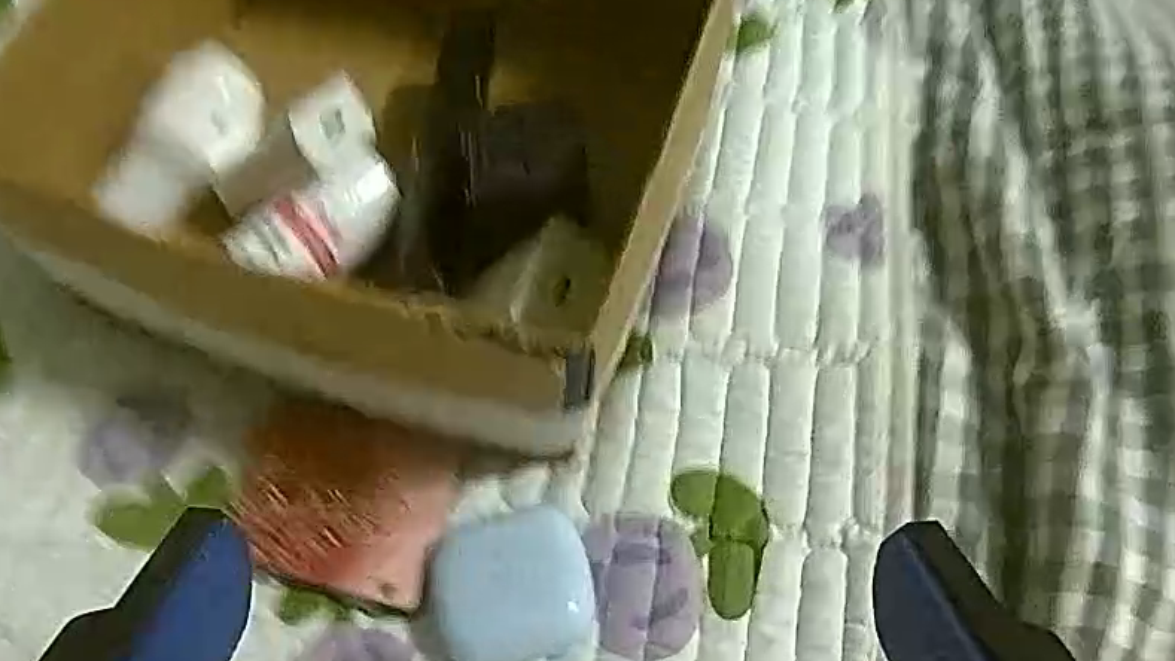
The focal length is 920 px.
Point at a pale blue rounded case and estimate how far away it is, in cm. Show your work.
Location: (505, 594)
Edge pixels: (424, 609), (591, 571)
Size in the image = sqrt((591 - 424)**2 + (609 - 571)**2) = 171 px
Physical size ~ 5.2 cm
Distance = focal length * physical size / size in the image = 920 * 5.2 / 171 = 28.0 cm
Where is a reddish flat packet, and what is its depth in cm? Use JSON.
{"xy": [343, 496], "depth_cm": 29.5}
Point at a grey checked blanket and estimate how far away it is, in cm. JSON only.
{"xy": [1162, 198], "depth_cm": 28.9}
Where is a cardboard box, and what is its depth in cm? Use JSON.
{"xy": [328, 325], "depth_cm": 23.9}
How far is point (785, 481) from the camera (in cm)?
28.4
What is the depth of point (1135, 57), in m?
0.344
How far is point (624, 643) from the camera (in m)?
0.262
